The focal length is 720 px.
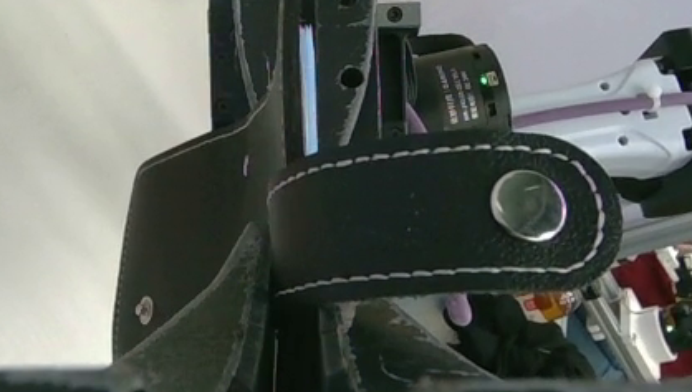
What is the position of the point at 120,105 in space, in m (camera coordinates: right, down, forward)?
(-0.197, -0.079, 0.608)

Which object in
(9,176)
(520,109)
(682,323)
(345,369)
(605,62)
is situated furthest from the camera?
(682,323)

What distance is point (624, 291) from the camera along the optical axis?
159.9cm

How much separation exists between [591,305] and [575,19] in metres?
0.872

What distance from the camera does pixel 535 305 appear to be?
103.1cm

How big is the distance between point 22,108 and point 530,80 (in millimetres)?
571

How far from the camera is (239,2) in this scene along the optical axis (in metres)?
0.246

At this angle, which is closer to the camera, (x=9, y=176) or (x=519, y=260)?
(x=519, y=260)

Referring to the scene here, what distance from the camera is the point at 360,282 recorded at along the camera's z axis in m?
0.096

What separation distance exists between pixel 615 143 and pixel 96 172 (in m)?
0.385

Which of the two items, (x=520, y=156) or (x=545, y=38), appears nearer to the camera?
(x=520, y=156)

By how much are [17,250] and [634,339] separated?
1.360 m

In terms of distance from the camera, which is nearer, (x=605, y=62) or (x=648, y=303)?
(x=605, y=62)

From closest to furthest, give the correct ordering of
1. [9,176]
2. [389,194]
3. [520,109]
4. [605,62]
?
1. [389,194]
2. [520,109]
3. [9,176]
4. [605,62]

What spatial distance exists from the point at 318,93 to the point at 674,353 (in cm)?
155.2

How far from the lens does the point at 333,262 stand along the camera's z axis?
9.9 cm

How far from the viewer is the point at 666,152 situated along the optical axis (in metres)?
0.429

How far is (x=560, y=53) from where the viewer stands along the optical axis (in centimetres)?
82.6

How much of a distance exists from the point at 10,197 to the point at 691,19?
27.04 inches

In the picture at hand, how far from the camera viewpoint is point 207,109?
70.5 centimetres

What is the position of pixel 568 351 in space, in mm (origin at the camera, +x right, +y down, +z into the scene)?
(302, 210, 1015)

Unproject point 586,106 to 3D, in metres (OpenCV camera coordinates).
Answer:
(0.140, -0.053, 0.424)

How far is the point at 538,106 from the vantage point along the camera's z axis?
425mm
